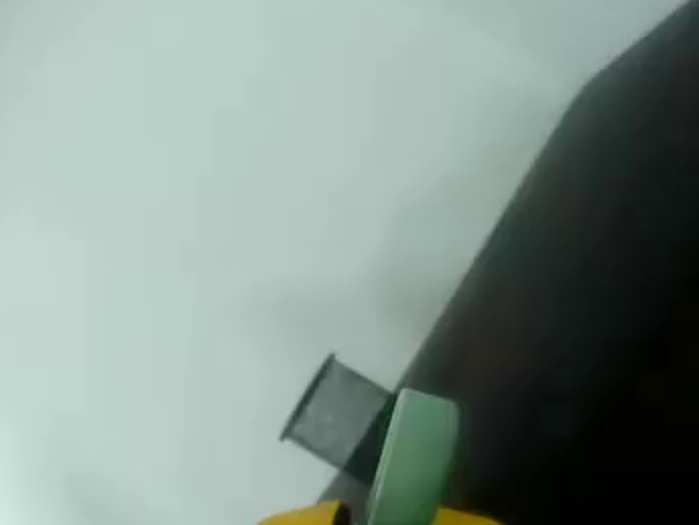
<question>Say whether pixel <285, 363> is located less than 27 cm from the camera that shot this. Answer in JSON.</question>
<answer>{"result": false}</answer>
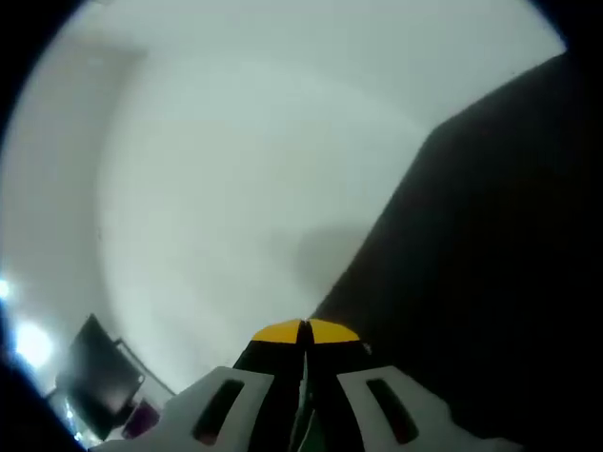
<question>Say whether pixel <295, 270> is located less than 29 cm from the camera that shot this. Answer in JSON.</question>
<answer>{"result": false}</answer>
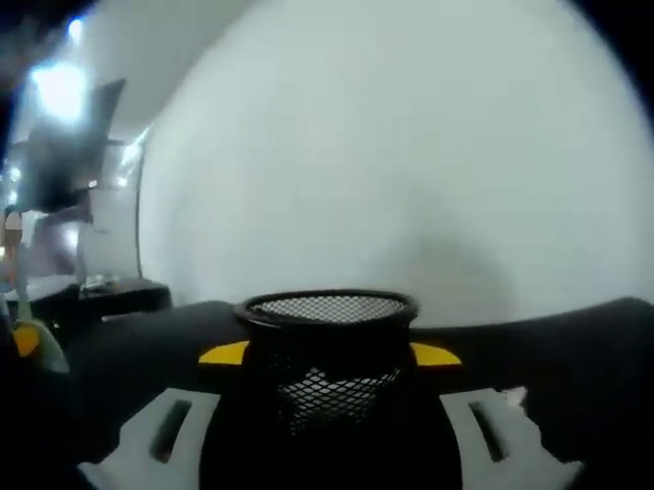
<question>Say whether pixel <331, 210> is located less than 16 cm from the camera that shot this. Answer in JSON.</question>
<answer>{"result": false}</answer>
